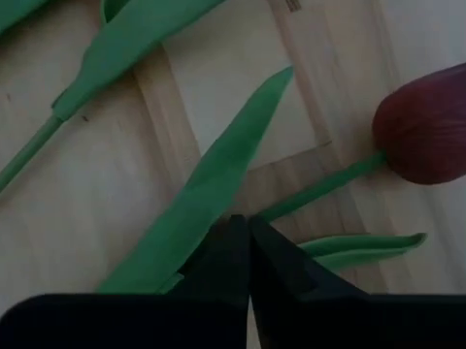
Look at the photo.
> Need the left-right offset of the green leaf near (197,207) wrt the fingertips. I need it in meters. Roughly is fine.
left 0.02
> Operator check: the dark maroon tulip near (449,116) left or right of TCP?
right
